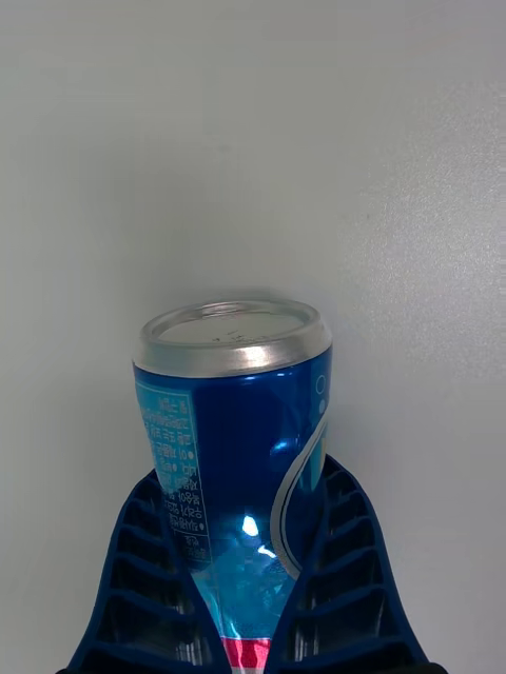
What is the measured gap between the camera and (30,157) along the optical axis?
0.503 ft

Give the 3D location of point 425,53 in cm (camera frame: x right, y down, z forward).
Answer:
(4.8, -7.9, 11.4)

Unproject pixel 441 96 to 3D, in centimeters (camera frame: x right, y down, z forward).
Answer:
(5.3, -6.8, 11.5)

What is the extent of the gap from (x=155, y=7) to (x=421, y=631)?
9.13 inches

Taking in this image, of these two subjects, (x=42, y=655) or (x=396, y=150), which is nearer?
(x=396, y=150)

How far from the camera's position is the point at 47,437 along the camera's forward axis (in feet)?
0.58

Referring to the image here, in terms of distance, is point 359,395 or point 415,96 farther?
point 359,395

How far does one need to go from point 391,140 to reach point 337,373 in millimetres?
74

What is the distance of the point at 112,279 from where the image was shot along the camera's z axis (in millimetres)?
154

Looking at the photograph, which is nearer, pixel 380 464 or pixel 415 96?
pixel 415 96

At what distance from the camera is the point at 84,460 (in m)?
0.17

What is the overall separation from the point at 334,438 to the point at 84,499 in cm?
11.3

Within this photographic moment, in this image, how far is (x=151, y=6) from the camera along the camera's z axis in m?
0.13

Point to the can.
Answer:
(237, 421)

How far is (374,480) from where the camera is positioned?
14.4 centimetres

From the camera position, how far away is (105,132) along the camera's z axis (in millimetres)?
145

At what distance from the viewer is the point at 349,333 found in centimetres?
13.6

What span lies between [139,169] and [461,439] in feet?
0.46
